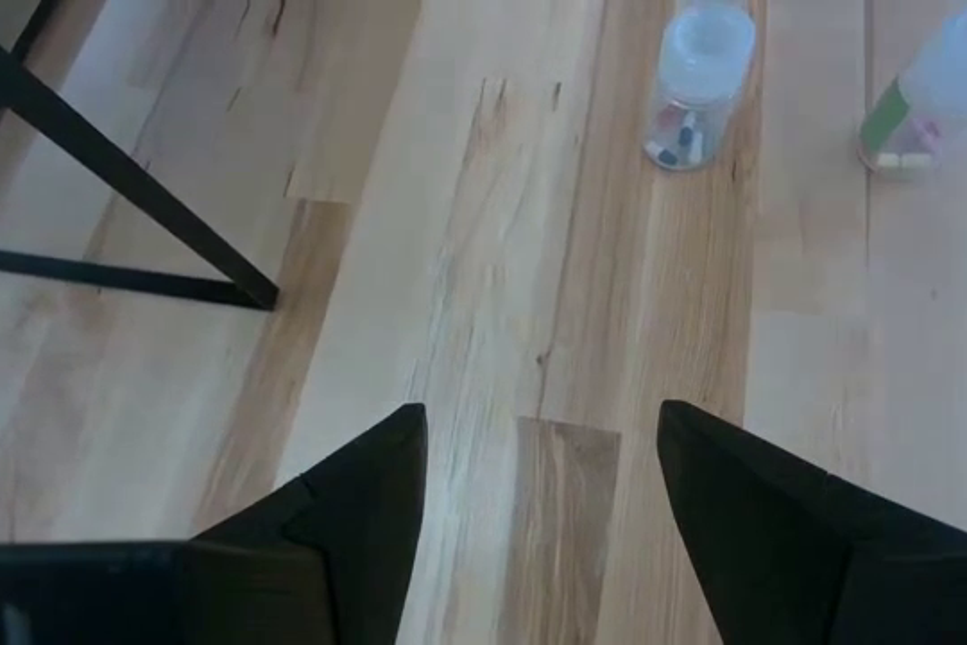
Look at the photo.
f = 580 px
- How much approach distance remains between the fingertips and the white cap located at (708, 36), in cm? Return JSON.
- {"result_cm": 13.5}
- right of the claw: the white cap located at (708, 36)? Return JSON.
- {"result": true}
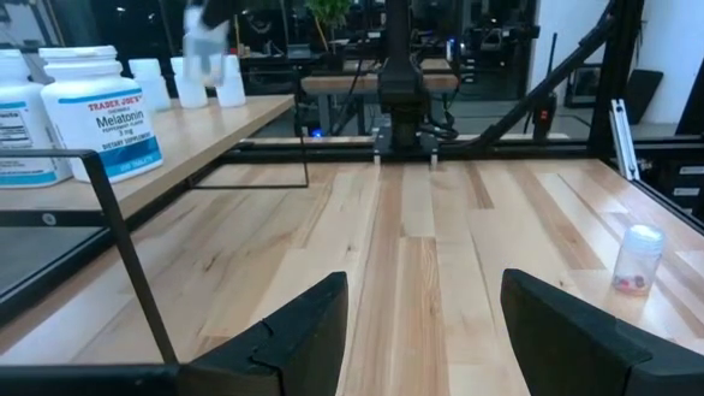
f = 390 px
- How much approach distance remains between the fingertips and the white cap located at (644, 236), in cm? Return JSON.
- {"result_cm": 22.9}
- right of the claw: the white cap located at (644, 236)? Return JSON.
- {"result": true}
